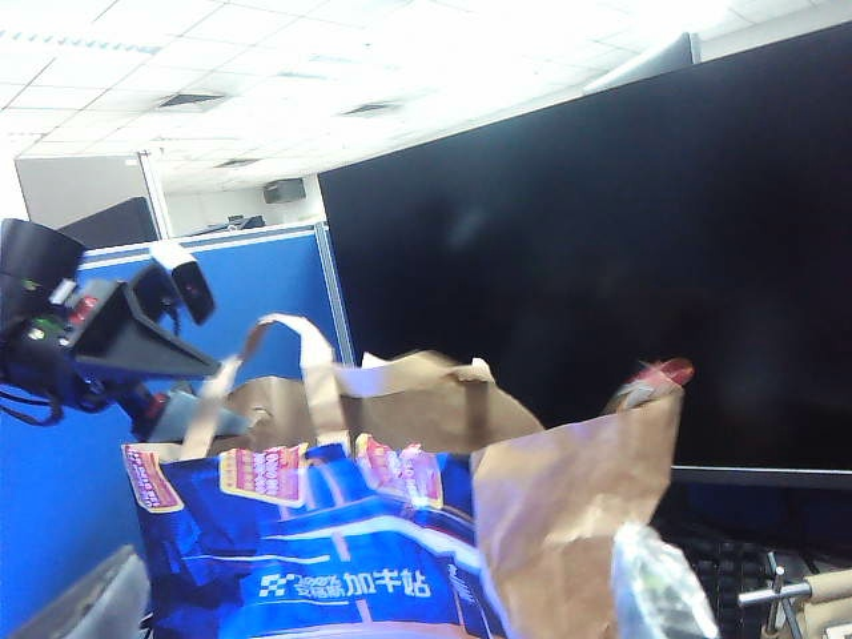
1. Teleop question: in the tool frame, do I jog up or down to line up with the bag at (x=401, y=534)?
down
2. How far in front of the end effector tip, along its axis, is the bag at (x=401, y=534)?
18.1 centimetres
